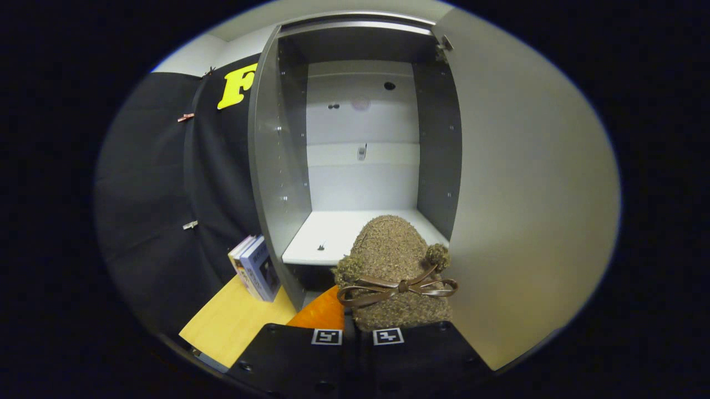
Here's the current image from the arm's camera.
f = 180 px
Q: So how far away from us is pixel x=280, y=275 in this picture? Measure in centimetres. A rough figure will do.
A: 32
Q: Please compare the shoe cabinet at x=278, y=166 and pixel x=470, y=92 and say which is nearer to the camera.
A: pixel x=470, y=92
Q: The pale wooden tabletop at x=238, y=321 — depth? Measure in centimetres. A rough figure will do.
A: 39
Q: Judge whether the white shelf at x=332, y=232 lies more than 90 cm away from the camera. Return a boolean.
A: False
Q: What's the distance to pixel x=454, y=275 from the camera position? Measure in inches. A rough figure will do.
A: 12
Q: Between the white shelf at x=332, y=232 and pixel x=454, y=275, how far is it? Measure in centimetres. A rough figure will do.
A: 30
